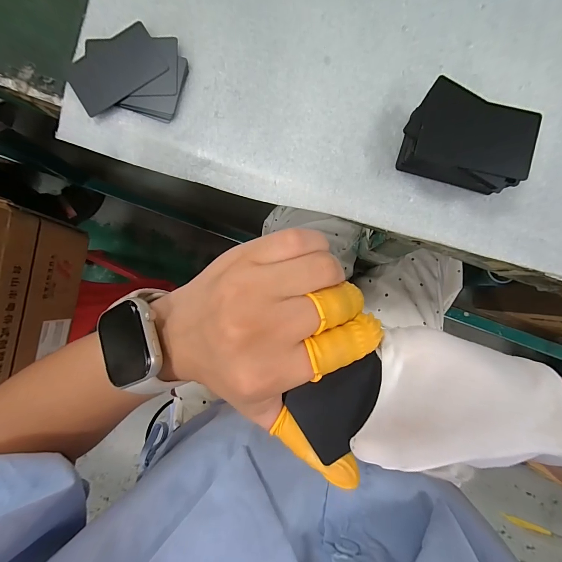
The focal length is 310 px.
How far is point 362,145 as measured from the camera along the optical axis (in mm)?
273

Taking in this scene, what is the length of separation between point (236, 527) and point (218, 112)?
30.4 cm

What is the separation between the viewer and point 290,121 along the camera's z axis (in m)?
0.278

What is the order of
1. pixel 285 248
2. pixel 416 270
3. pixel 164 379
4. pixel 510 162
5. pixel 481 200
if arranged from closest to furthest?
pixel 285 248 → pixel 164 379 → pixel 510 162 → pixel 481 200 → pixel 416 270

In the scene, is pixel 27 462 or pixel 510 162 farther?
pixel 510 162

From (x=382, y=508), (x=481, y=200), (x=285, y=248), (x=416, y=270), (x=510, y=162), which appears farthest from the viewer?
(x=416, y=270)

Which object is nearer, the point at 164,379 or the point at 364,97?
the point at 164,379

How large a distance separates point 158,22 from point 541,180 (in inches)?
14.49

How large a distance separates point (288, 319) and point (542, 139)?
0.297 m

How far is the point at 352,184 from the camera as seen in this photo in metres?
0.270

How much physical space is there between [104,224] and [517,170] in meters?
1.104

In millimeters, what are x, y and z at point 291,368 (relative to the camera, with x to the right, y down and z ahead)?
(5, 37, 131)

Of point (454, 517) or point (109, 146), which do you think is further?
point (109, 146)

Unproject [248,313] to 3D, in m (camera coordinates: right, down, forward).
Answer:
(-0.014, 0.014, 0.129)

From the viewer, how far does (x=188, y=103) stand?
27.8 centimetres

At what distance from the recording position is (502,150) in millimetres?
240

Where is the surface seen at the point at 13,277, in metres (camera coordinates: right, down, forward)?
(-0.400, -0.005, 0.462)

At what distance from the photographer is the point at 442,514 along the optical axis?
18.1cm

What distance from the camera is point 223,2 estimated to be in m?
0.279

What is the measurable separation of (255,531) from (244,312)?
0.114 metres

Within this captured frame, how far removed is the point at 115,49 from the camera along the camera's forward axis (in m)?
0.279

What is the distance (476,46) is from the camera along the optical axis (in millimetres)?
274

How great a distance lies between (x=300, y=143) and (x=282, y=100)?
44mm
